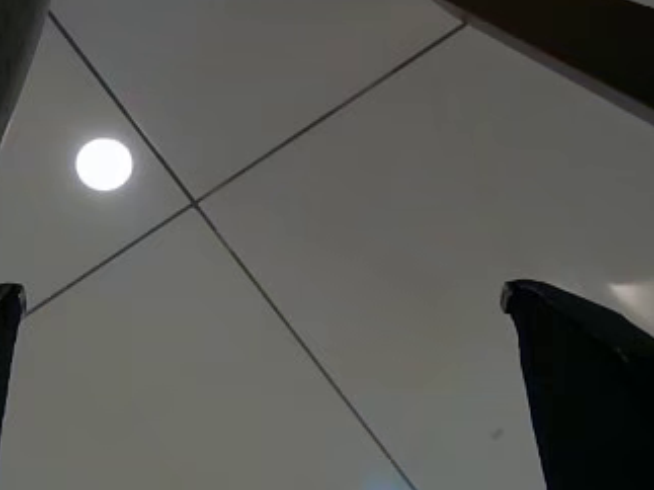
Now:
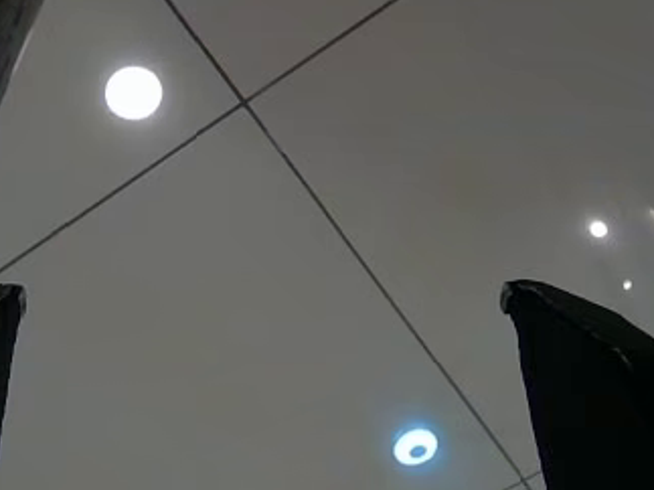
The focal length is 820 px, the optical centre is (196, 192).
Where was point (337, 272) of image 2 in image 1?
[289, 361]
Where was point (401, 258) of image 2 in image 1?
[351, 346]
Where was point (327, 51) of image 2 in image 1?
[275, 153]
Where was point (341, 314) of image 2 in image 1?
[294, 401]
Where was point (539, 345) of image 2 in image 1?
on the gripper
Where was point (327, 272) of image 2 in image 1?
[279, 361]
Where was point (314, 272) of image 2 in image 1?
[267, 361]
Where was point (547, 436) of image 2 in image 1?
on the gripper
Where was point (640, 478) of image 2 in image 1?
on the gripper
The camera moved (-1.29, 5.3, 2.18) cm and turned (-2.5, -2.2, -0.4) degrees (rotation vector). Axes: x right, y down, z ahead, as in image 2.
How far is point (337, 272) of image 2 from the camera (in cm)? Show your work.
In image 1: (289, 361)
Lens distortion: small
Without the rotation = (289, 361) rotated by (2.5, 2.2, 0.4) degrees = (319, 326)
Disparity in y = 326 − 272 = 54 px
Pixels from centre = 326 − 192 = 134 px
Depth = (focal length × move down − pixels from centre × move ahead) ÷ disparity = (820 × 5.3 − 134 × 2.18) ÷ 54 = (4346 − 292.12) ÷ 54 = 4053.88 ÷ 54 = 75.1 cm
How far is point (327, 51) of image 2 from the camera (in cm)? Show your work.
In image 1: (275, 153)
Lens distortion: small
Without the rotation = (275, 153) rotated by (2.5, 2.2, 0.4) degrees = (308, 117)
Disparity in y = 117 − 51 = 66 px
Pixels from centre = 117 − 192 = -75 px
Depth = (focal length × move down − pixels from centre × move ahead) ÷ disparity = (820 × 5.3 − (-75) × 2.18) ÷ 66 = (4346 − (-163.5)) ÷ 66 = 4509.5 ÷ 66 = 68.3 cm
